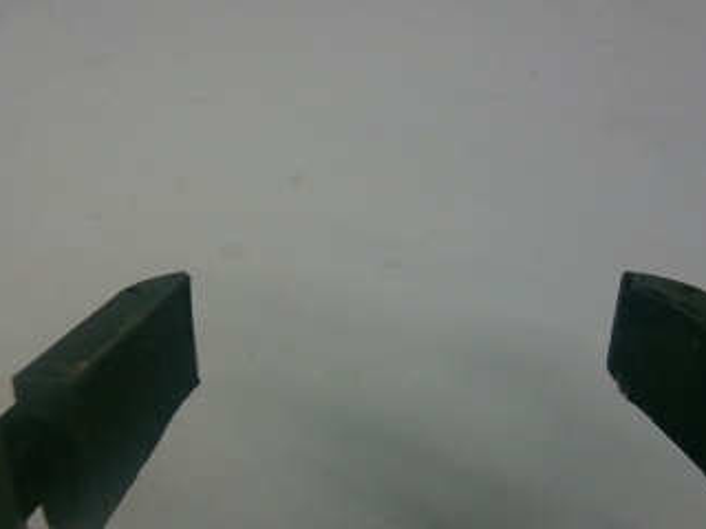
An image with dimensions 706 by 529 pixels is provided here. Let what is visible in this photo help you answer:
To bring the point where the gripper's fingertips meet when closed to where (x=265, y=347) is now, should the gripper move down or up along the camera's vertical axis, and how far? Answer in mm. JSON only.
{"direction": "down", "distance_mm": 21}

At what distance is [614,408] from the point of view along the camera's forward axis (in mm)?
141

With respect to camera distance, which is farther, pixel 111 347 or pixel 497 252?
pixel 497 252

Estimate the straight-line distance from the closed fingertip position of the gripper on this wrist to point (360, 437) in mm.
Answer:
52

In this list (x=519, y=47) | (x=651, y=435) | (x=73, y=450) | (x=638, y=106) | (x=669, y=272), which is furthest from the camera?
(x=519, y=47)

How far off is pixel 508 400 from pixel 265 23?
26.9 cm

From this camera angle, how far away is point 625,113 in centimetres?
22.0

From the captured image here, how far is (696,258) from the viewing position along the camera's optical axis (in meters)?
0.171

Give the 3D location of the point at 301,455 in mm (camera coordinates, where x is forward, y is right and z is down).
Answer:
(136, -15, 54)

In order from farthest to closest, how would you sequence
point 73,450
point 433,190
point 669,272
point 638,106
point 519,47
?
point 519,47, point 638,106, point 433,190, point 669,272, point 73,450

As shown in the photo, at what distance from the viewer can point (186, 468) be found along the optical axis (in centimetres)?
13.5

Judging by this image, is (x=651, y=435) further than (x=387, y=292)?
No

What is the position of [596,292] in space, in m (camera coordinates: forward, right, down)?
(0.165, 0.085, 0.010)

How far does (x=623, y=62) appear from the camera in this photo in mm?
241

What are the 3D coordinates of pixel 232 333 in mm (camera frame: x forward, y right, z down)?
(161, -40, 23)

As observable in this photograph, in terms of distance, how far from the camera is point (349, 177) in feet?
0.677

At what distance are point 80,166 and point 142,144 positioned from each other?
2.9 centimetres

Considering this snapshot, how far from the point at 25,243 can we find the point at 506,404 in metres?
0.188

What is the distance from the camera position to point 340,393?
0.483 ft

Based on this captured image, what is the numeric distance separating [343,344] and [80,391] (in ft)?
0.333

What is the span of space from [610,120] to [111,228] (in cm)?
22.3

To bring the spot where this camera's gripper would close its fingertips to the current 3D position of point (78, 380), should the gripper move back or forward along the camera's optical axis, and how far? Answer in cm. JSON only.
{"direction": "back", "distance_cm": 5.1}

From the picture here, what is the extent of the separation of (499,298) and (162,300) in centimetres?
11.9

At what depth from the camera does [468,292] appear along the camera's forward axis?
16.8 centimetres

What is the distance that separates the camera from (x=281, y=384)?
15.0 cm

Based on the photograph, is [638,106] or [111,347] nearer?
[111,347]

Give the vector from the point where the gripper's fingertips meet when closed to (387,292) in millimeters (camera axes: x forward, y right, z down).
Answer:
(57, 2, 3)
